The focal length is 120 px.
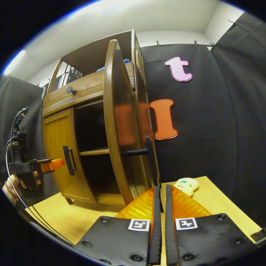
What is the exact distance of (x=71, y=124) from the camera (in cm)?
42.3

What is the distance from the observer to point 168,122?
0.699 meters

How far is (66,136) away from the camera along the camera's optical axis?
42.5 centimetres

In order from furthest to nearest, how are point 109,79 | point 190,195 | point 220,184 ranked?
1. point 220,184
2. point 190,195
3. point 109,79

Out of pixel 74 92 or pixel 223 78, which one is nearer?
pixel 74 92

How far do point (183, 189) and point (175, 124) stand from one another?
0.439 m

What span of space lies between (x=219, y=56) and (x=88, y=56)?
3.366 feet

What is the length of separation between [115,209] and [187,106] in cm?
75.8

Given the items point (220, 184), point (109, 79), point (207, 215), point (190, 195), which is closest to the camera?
point (207, 215)

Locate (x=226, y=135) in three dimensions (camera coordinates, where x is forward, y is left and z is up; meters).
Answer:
(0.569, -0.576, -0.014)

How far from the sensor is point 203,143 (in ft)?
2.044

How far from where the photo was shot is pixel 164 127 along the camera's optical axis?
0.706 meters

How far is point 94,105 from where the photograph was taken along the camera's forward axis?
44.3 centimetres

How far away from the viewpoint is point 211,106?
2.012 ft

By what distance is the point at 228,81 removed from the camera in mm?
562

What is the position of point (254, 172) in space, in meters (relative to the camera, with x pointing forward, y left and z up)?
(0.442, -0.818, -0.315)

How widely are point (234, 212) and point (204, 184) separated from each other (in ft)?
0.979

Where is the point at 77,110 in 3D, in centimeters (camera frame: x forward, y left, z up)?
(45.2, 23.9, 10.2)

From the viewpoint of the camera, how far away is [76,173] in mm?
419

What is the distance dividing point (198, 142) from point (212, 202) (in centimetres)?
42.7

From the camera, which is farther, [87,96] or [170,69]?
[170,69]

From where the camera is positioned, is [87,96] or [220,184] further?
[220,184]

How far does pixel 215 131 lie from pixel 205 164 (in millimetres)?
250
